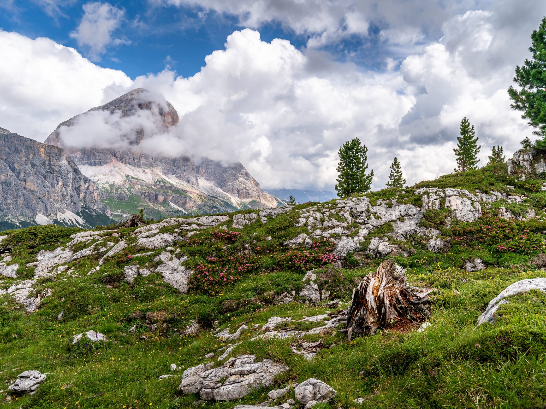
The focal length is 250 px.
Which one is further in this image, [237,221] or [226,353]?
[237,221]

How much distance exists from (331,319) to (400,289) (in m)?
3.31

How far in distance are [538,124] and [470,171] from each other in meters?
8.78

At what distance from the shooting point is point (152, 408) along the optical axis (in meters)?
8.38

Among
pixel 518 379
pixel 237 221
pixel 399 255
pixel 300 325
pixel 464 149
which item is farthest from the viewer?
pixel 464 149

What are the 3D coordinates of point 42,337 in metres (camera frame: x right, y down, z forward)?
(-12.89, 7.44, 14.13)

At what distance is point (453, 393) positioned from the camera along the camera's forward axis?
14.7ft

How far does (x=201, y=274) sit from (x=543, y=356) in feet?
65.5

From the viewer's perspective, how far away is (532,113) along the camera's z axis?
32170 mm

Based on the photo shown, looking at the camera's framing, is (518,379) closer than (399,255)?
Yes

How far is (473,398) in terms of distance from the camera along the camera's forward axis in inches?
162

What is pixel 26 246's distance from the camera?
2589 centimetres

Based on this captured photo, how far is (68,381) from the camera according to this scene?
10.0m

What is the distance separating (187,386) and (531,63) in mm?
50012

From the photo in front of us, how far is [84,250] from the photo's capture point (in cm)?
2494

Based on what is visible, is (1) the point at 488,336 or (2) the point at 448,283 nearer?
(1) the point at 488,336

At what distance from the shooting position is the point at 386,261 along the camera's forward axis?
11.0 metres

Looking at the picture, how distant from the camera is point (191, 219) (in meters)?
30.9

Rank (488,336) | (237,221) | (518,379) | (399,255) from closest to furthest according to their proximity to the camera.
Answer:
(518,379) < (488,336) < (399,255) < (237,221)

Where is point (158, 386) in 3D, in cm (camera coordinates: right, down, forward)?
(-436, 696, 963)

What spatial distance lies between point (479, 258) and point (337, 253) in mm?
11064

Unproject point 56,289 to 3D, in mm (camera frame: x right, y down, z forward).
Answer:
(-15667, 6166, 18325)

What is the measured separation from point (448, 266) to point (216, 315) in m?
17.9
